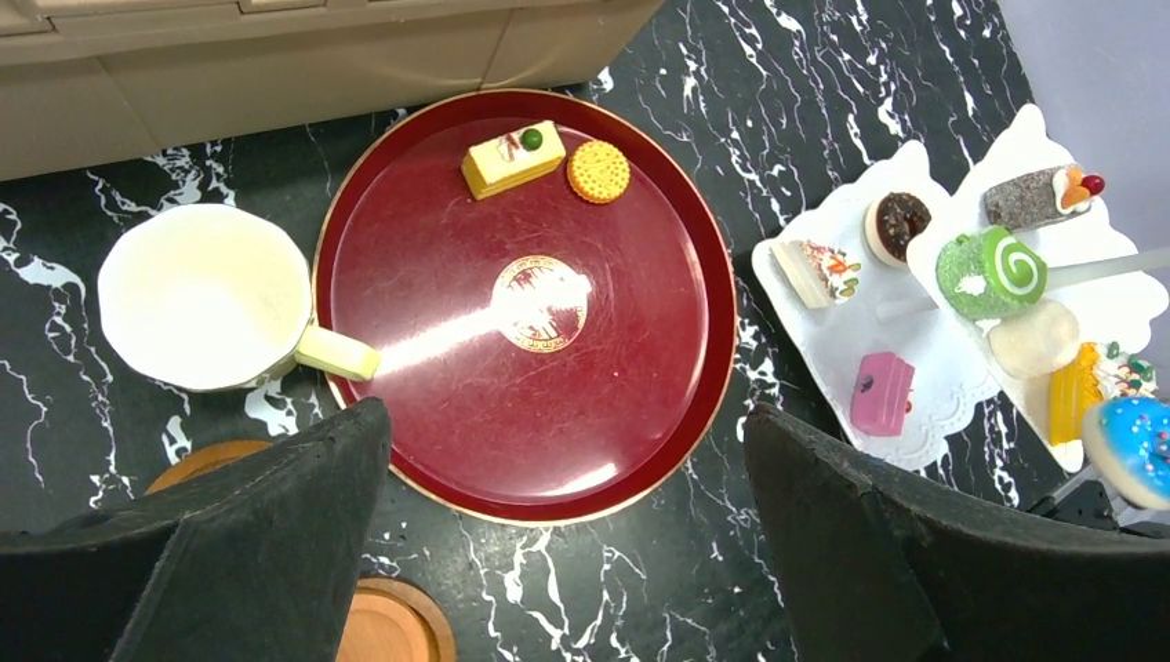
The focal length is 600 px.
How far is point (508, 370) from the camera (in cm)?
41.4
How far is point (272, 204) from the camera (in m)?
0.378
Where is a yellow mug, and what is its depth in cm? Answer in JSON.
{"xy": [206, 297], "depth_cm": 26.0}
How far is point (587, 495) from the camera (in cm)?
42.0
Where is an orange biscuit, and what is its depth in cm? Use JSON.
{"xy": [599, 171], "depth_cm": 44.7}
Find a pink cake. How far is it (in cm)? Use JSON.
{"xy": [883, 393], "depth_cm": 49.8}
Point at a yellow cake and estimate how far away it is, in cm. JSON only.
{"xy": [513, 156], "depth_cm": 39.8}
